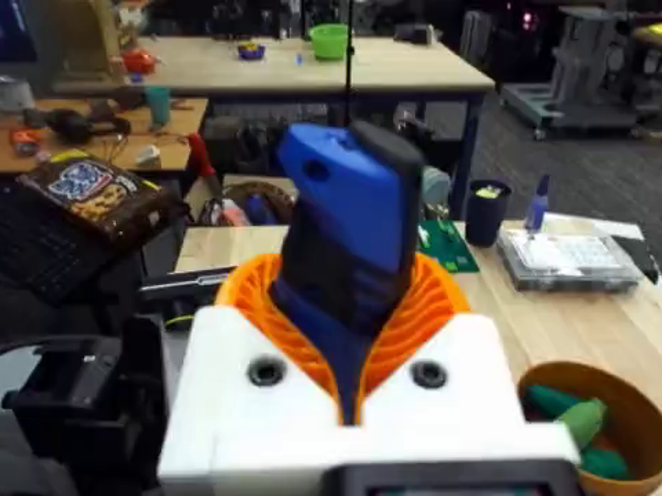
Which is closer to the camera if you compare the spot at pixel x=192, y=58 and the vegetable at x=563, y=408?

Looks like the vegetable at x=563, y=408.

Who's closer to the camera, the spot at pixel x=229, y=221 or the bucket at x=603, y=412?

That would be the bucket at x=603, y=412.

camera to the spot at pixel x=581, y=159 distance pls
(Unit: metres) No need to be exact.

Looks like 3.6 meters.

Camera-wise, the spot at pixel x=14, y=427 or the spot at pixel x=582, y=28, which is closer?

It's the spot at pixel x=14, y=427.

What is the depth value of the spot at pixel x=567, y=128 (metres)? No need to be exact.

Looks like 4.0 meters.

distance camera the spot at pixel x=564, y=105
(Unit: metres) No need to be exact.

Roughly 4.0 meters from the viewpoint.

